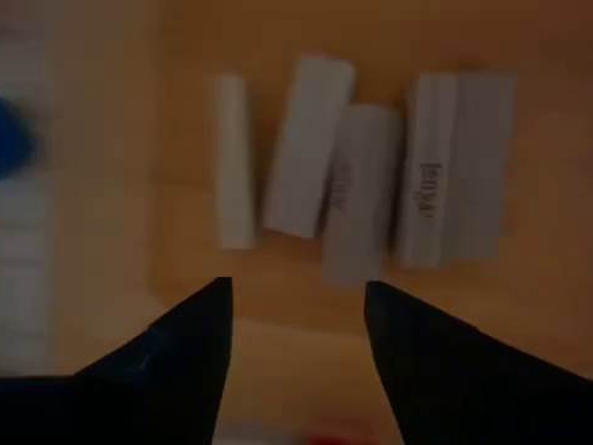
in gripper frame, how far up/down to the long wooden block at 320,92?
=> up by 4.9 cm
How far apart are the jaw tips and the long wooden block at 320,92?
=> 9.4 cm
